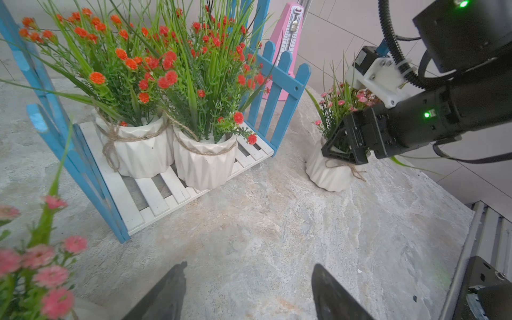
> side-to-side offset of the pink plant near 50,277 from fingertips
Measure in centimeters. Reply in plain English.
The lateral offset of the pink plant near 50,277 from the gripper fingertips is 8.4 cm left.
